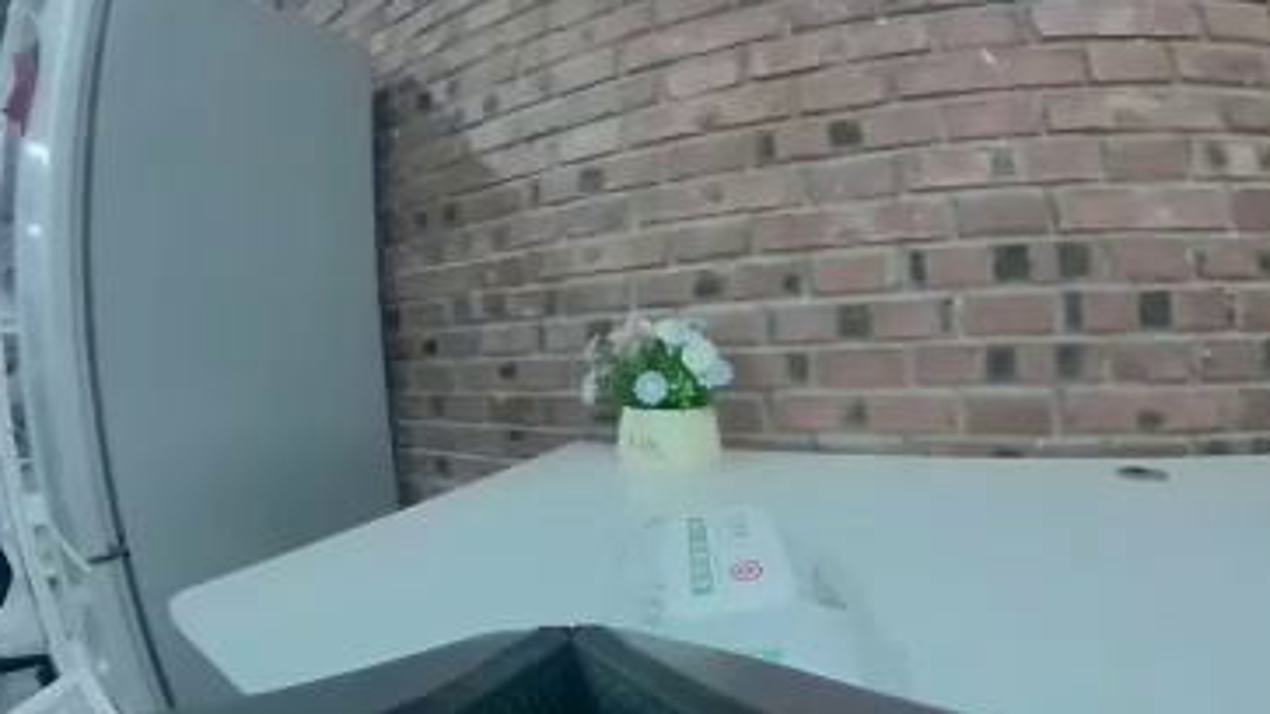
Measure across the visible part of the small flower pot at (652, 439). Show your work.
Actual size ≈ 11.9 cm
Edges: (617, 439), (718, 439)
Size in the image = 718 − 617 = 101 px
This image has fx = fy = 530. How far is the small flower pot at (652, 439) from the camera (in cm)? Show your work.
Distance = focal length × actual size ÷ size in the image = 530 × 11.9 ÷ 101 = 62.4 cm
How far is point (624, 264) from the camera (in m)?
0.747
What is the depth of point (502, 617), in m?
0.317
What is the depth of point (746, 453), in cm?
66.9
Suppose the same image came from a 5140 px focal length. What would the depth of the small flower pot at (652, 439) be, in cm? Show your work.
Distance = focal length × actual size ÷ size in the image = 5140 × 11.9 ÷ 101 = 605.6 cm
